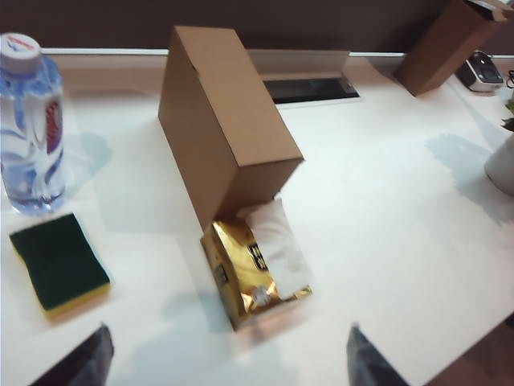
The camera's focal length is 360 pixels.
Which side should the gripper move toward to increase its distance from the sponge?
Right.
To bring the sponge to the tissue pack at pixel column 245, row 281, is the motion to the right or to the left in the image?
Right.
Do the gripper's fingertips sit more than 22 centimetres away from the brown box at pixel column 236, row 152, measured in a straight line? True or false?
True.
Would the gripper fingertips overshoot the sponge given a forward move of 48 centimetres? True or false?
True.
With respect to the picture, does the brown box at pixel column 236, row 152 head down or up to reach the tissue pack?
Down.
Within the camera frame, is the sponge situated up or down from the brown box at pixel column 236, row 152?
Down.
